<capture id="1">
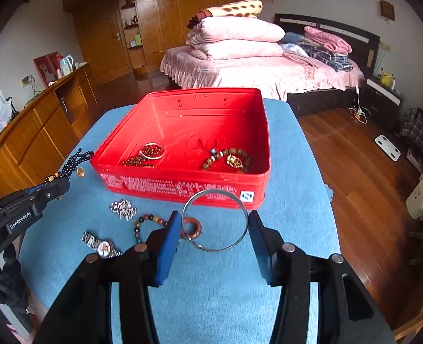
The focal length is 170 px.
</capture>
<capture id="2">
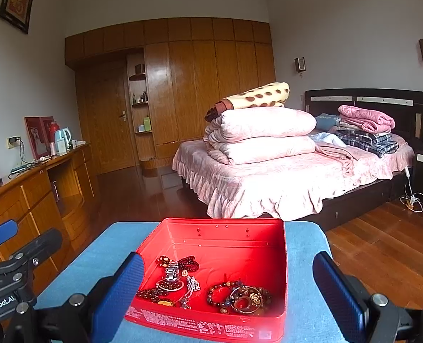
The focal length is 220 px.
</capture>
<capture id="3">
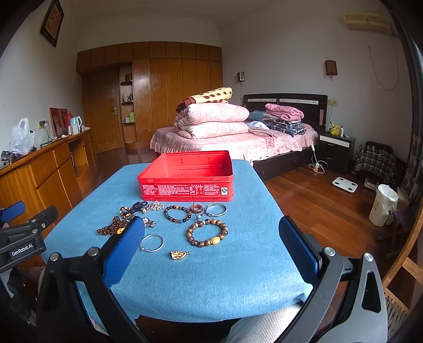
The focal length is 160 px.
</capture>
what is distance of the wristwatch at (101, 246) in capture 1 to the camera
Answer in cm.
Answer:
I'd estimate 18.5 cm.
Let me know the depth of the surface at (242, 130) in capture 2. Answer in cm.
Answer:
It's roughly 119.1 cm from the lens.
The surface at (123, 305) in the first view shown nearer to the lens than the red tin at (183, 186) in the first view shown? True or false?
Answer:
true
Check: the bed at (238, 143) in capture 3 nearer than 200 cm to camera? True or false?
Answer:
true
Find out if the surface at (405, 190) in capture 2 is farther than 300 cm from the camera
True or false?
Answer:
false
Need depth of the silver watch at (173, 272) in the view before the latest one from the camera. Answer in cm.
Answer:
Somewhere near 32.5 cm.
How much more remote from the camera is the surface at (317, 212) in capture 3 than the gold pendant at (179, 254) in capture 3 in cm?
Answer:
The gap is 81.6 cm.
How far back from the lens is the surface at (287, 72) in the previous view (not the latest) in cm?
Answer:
Around 337.6 cm.
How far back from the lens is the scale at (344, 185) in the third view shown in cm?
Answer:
The depth is 133.7 cm.
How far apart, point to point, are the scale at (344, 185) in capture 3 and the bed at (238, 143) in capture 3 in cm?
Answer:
About 129.1 cm apart.
